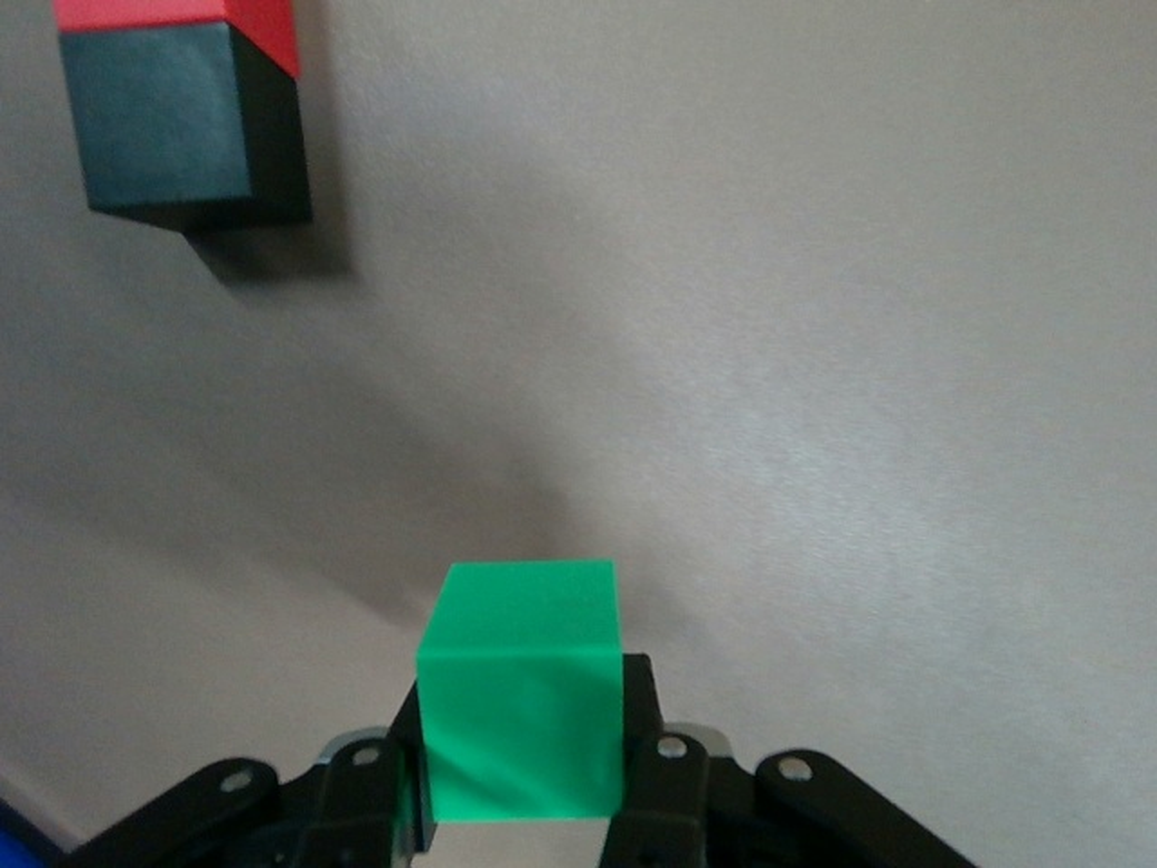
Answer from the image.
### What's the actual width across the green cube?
3.5 cm

